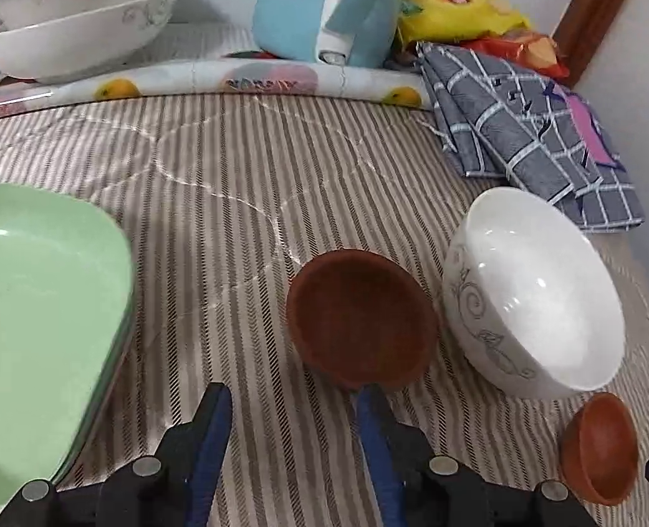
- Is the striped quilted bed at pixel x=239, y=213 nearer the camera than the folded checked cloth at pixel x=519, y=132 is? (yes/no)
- Yes.
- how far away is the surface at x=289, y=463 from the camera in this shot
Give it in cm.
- 15.1 cm.
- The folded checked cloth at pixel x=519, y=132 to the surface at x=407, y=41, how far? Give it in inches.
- 7.4 in.
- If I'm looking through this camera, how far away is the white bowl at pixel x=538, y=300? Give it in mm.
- 219 mm.
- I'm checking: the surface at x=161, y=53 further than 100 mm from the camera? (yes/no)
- Yes.
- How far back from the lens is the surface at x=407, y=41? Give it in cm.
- 36.7 cm.
